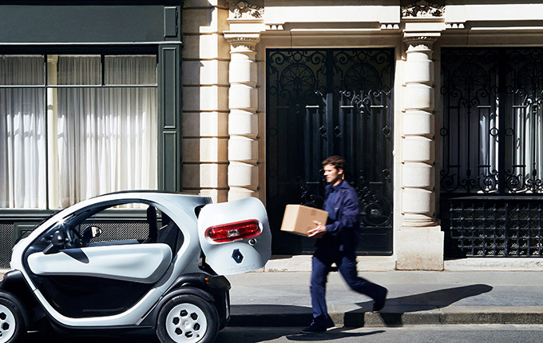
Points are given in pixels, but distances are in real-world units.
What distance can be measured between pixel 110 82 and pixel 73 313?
5.70 metres

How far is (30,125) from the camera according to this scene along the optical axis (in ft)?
40.3

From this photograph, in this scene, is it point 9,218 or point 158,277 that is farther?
point 9,218

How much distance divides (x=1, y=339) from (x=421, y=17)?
7640mm

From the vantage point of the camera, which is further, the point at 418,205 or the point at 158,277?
the point at 418,205

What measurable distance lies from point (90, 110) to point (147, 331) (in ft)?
18.2

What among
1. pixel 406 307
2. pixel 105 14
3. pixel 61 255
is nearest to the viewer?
pixel 61 255

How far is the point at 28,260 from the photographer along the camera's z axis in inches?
286

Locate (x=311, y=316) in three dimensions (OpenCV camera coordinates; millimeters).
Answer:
(440, 1610, 8548)

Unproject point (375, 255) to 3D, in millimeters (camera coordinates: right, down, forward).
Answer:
(1673, 1346, 12338)

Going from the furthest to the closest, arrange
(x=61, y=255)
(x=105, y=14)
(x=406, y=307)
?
(x=105, y=14), (x=406, y=307), (x=61, y=255)

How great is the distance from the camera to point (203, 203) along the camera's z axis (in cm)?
755

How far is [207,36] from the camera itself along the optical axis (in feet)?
39.0

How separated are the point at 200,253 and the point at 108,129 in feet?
18.3

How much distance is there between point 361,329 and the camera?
8.36 meters

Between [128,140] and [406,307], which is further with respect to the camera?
[128,140]

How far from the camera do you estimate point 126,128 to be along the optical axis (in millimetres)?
12297

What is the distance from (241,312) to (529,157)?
240 inches

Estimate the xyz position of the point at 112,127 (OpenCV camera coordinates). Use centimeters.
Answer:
(-257, -71, 1231)

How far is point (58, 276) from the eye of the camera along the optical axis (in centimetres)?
722

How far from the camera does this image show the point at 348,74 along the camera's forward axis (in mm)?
12263

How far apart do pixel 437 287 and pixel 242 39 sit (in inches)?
185

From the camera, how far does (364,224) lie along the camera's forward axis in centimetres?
1239
